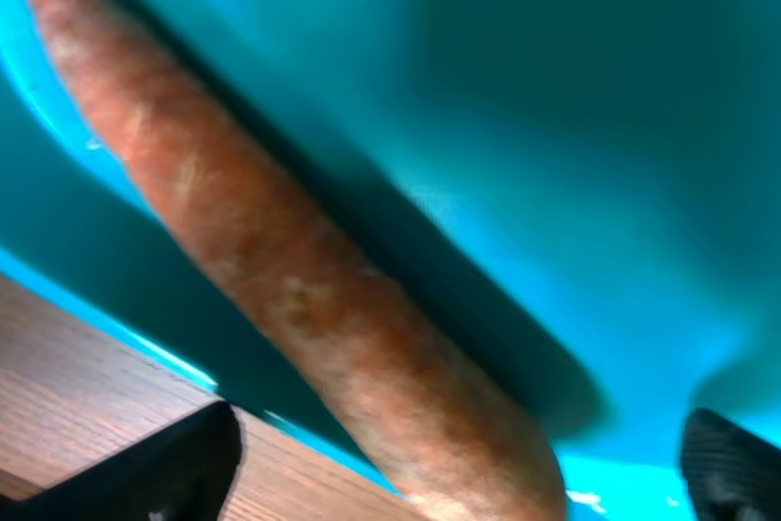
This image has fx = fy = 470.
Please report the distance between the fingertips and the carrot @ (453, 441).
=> 1.8 centimeters
